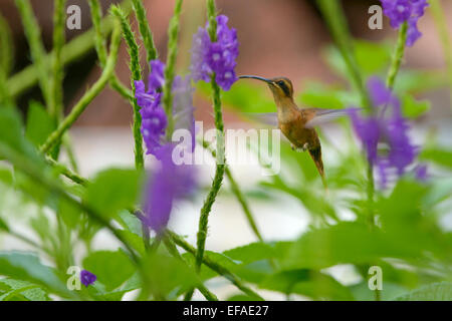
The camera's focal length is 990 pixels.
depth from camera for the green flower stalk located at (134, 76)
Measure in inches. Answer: 21.3
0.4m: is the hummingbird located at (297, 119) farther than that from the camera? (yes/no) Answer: Yes.
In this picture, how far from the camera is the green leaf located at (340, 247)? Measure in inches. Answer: 21.1
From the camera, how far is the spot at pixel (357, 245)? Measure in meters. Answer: 0.536
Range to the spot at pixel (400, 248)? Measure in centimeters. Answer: 54.9
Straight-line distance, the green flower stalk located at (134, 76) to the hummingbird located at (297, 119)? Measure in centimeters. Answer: 12.4
